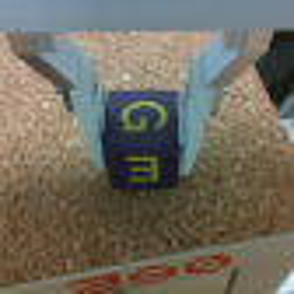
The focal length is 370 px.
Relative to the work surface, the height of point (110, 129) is 3 centimeters.
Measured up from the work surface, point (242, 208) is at 0 centimeters.
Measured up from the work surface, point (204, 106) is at 5 centimeters.
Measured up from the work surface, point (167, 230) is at 0 centimeters.
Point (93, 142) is 3 centimeters above the work surface.
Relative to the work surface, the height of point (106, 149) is 3 centimeters.
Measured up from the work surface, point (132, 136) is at 3 centimeters.
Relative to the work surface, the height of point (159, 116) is 3 centimeters.
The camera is 16 centimeters above the work surface.
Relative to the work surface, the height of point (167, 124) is 3 centimeters.
